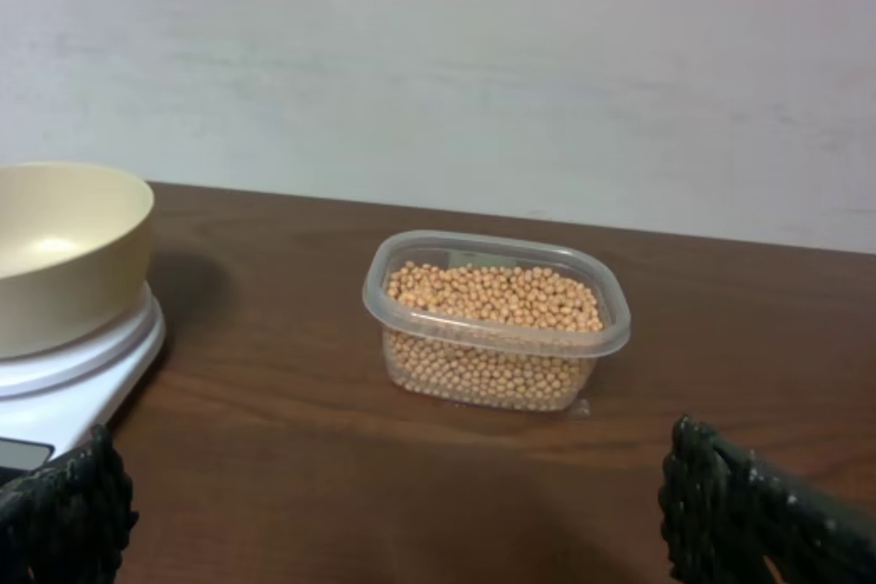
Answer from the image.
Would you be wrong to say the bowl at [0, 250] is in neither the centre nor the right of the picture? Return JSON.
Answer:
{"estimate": "no"}
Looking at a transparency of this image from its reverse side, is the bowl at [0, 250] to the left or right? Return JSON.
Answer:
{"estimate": "right"}
